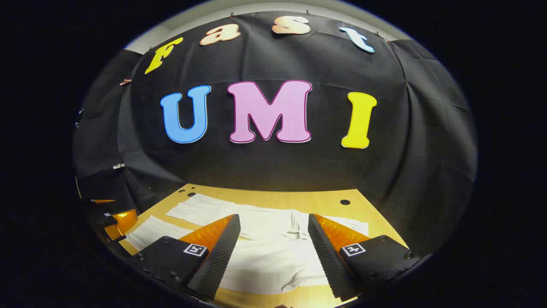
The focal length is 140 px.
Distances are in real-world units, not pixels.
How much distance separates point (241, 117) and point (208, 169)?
0.36 m

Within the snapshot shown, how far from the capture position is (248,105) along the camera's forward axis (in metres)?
0.50

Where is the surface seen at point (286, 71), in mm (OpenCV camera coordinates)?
(48, -386, 439)

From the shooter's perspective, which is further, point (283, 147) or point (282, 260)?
point (283, 147)

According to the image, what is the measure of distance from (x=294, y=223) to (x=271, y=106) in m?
0.52

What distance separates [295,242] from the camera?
35.1 centimetres

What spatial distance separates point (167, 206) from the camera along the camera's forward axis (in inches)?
18.71

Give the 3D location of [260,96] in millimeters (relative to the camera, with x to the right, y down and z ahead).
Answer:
(-53, -269, 487)

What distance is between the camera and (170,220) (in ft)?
1.26

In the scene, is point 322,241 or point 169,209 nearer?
point 322,241

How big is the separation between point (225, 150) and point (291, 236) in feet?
1.60

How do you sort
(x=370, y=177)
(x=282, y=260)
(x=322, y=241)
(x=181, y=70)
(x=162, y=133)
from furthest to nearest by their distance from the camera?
(x=370, y=177), (x=162, y=133), (x=181, y=70), (x=282, y=260), (x=322, y=241)

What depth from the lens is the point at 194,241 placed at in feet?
0.25

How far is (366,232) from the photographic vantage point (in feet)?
1.09

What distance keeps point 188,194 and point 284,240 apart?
1.881 ft

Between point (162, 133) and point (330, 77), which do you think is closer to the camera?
point (330, 77)

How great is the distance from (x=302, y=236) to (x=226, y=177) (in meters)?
0.49

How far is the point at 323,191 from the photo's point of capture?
70.4cm

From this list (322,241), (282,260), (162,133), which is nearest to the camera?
(322,241)

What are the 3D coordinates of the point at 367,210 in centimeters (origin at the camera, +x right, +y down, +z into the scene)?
(43.0, 27.9, 47.9)

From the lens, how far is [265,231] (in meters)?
0.41

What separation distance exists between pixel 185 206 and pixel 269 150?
0.51 m

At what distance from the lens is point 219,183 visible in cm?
70.4
